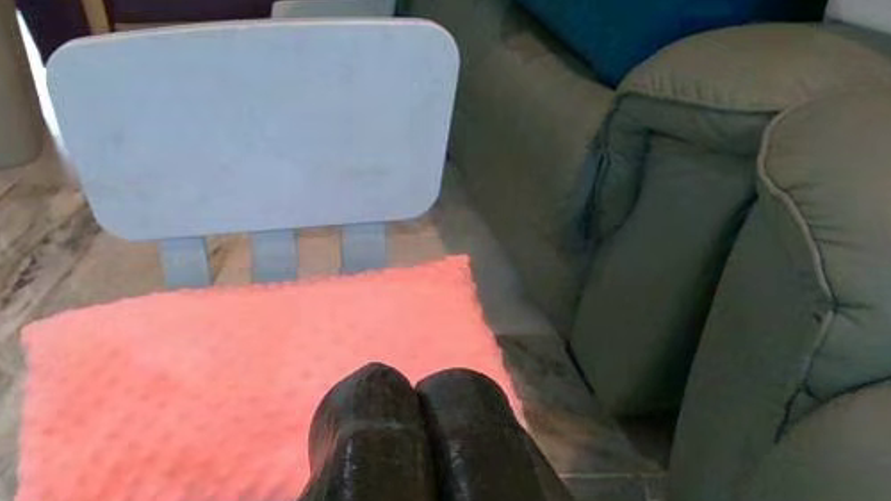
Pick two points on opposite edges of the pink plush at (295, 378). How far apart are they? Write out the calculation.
Physical size ~ 40.4 cm
Opposite edges: (22, 449), (486, 329)
Size in pixels = sqrt((486 - 22)**2 + (449 - 329)**2) = 479 px
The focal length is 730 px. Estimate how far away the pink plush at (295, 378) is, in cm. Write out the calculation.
Depth = focal length * physical size / size in pixels = 730 * 40.4 / 479 = 61.6 cm
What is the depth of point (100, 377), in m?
0.614
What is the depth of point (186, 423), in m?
0.576
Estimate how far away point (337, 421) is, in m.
0.081
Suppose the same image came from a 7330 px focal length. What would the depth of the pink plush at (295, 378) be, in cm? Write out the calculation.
Depth = focal length * physical size / size in pixels = 7330 * 40.4 / 479 = 618.2 cm
